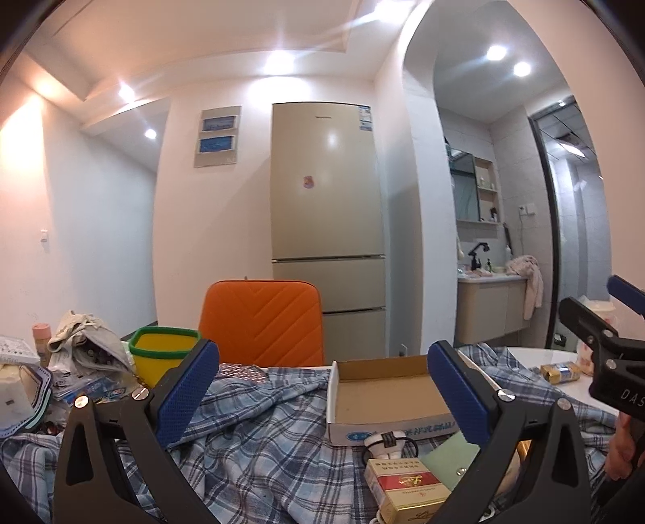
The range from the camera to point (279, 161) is 1.06 m.
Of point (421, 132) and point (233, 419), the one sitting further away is point (421, 132).
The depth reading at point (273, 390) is 0.37 m.
